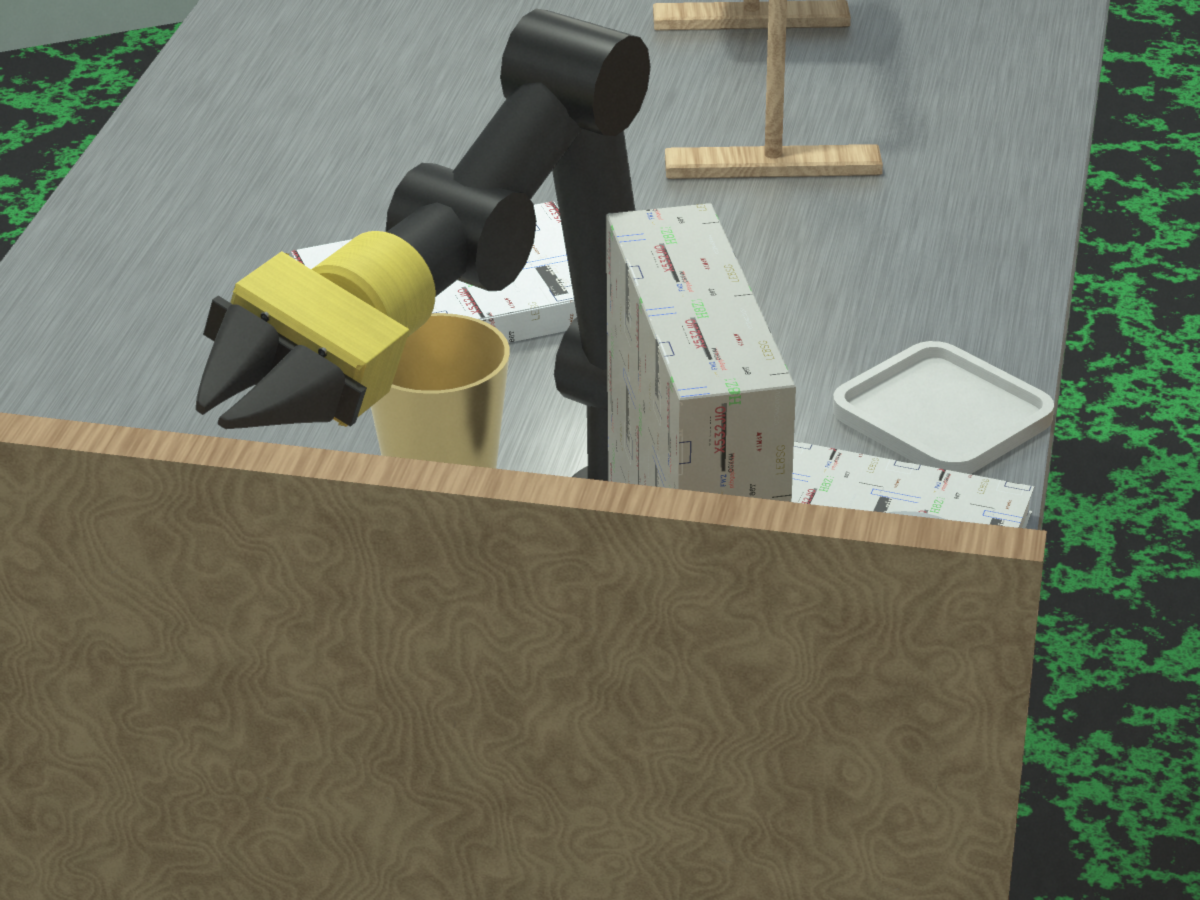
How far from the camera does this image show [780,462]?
4.313 feet

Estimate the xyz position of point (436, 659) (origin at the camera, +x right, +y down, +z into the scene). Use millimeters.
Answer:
(-67, 86, 1122)

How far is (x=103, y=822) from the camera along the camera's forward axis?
3.991 ft

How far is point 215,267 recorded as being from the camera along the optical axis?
1931mm

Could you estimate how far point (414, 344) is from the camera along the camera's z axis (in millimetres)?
1676

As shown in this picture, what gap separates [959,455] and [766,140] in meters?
0.403

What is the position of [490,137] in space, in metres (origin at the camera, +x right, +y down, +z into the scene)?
(-0.057, -0.163, 1.434)

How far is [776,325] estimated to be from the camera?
1861 mm

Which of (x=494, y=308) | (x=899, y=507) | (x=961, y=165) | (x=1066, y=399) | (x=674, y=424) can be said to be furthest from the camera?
(x=1066, y=399)

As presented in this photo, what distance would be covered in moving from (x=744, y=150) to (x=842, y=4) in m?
0.266

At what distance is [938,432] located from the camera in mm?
1748

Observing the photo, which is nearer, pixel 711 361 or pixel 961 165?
pixel 711 361

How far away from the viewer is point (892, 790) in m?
1.111

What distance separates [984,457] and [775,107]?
1.319 feet

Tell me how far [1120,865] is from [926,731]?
1.602 meters

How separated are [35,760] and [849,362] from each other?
30.28 inches

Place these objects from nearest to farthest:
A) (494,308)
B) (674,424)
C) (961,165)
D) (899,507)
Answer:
1. (674,424)
2. (899,507)
3. (494,308)
4. (961,165)

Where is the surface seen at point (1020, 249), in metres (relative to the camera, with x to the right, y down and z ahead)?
(0.298, -0.142, 1.942)

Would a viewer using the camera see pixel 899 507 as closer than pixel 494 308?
Yes

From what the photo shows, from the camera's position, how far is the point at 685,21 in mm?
2231

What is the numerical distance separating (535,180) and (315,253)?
1.606 ft

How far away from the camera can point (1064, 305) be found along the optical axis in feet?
6.165
